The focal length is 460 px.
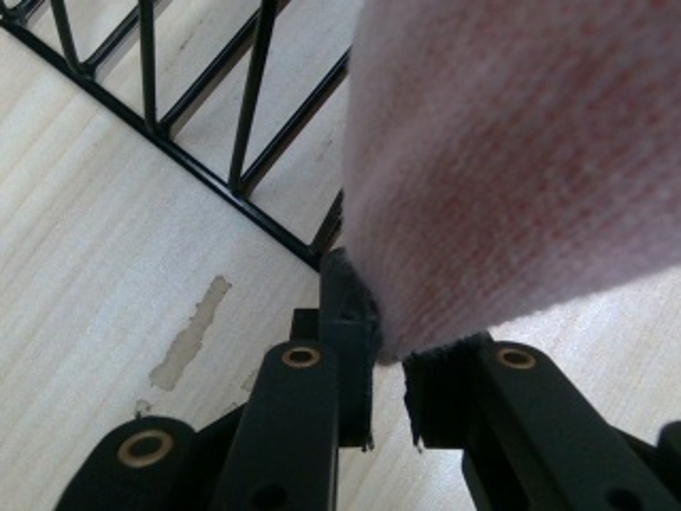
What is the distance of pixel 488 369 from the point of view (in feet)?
0.234

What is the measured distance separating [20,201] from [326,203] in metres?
0.098

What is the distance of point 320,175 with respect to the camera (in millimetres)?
149

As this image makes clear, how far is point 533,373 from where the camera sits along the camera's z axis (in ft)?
0.230

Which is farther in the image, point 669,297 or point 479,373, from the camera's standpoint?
point 669,297

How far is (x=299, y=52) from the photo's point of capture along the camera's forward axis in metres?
0.154

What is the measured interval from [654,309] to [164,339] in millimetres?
156

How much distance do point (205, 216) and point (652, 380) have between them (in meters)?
0.151

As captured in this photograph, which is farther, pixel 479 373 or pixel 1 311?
pixel 1 311

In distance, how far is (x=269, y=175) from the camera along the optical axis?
14.8 centimetres

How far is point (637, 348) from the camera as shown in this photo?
147 millimetres

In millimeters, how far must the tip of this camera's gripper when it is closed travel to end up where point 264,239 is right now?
49

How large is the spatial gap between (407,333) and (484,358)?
1.5cm

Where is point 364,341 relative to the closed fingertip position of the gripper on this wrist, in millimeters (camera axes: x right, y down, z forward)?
(-5, 9, -30)

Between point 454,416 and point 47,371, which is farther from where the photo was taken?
point 47,371

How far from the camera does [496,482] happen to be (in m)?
0.068

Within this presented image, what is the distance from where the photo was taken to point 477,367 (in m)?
0.074

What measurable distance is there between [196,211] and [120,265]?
0.029 m

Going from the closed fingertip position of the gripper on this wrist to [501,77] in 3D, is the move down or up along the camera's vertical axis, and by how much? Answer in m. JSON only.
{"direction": "up", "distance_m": 0.029}

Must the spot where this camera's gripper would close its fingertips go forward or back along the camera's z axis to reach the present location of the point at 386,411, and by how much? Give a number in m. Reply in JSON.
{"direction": "forward", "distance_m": 0.026}

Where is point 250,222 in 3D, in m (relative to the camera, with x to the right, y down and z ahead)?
(-0.029, -0.011, 0.147)

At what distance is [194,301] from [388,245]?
0.084 metres

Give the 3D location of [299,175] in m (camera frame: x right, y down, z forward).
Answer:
(-0.013, -0.026, 0.149)

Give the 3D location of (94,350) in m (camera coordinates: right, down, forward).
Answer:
(-0.076, 0.029, 0.141)

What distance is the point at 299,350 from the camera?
0.076 metres
